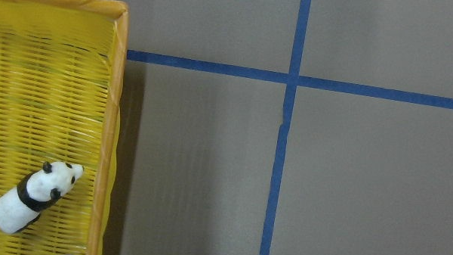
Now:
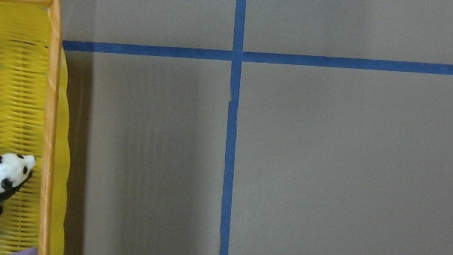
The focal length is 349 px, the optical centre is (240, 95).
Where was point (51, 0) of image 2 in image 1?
[120, 13]
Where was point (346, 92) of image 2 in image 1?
[400, 126]
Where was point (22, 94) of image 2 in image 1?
[71, 99]
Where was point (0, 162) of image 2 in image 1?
[50, 171]
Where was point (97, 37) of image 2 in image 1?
[151, 48]
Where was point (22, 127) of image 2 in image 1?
[68, 133]
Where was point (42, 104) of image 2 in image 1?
[93, 112]
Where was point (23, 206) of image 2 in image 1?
[62, 213]
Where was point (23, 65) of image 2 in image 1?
[75, 70]
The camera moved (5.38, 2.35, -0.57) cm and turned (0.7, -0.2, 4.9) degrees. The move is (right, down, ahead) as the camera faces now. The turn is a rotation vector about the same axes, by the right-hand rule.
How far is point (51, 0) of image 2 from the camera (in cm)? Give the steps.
In image 1: (120, 13)
Lens distortion: small
With the camera's turn undone = (120, 13) rotated by (-0.7, 0.2, -4.9) degrees = (115, 28)
Shift in x = 115 - 51 = 64 px
Pixels from centre = 115 - 240 = -125 px
Depth = (focal length · move right - pixels from centre · move ahead) / shift = (349 · 5.38 - (-125) · (-0.57)) / 64 = (1877.62 - 71.25) / 64 = 1806.37 / 64 = 28.2 cm
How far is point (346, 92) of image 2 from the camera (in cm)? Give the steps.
In image 1: (400, 126)
Lens distortion: small
With the camera's turn undone = (400, 126) rotated by (-0.7, 0.2, -4.9) degrees = (404, 116)
Shift in x = 404 - 346 = 58 px
Pixels from centre = 404 - 240 = 164 px
Depth = (focal length · move right - pixels from centre · move ahead) / shift = (349 · 5.38 - 164 · (-0.57)) / 58 = (1877.62 - (-93.48)) / 58 = 1971.1 / 58 = 34.0 cm
